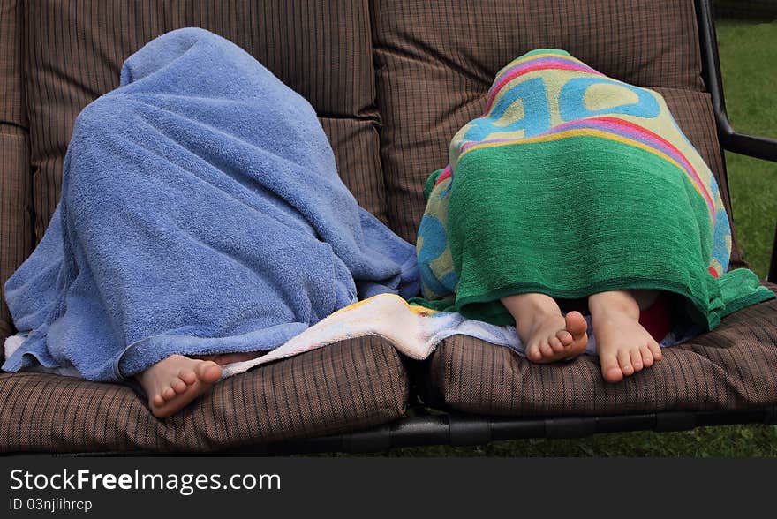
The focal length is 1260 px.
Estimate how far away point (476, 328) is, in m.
2.107
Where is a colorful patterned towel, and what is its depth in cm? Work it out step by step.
Location: (575, 200)
Opposite edges: (429, 179), (728, 227)
Size in the image = sqrt((728 - 429)^2 + (227 - 179)^2) = 303 px
Real size: about 52.0 cm
Distance = focal length * real size / size in the image = 1260 * 52.0 / 303 = 216.2 cm
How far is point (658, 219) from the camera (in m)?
2.078
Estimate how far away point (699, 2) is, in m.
2.833
